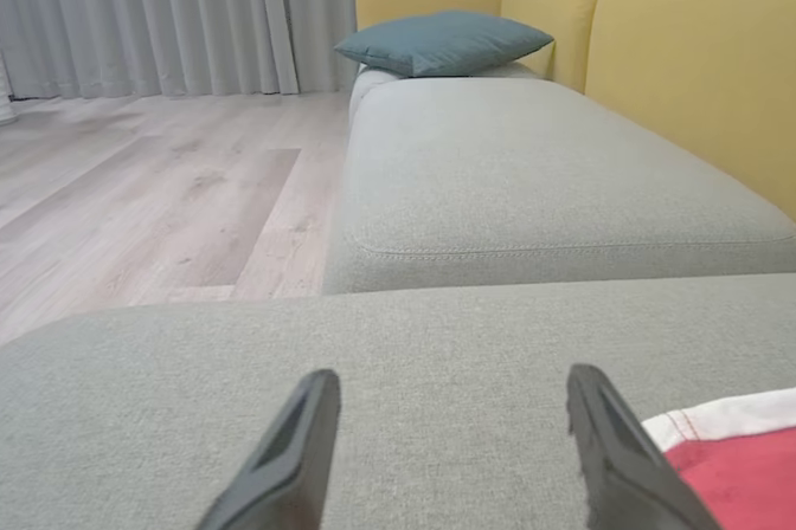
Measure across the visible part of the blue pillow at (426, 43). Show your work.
Physical span ≈ 62.7 cm
Endpoints: (340, 43), (549, 43)
Span in pixels = 549 − 340 = 209 px
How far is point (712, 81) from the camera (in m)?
0.92
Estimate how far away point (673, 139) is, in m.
1.05
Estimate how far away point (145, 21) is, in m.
3.23
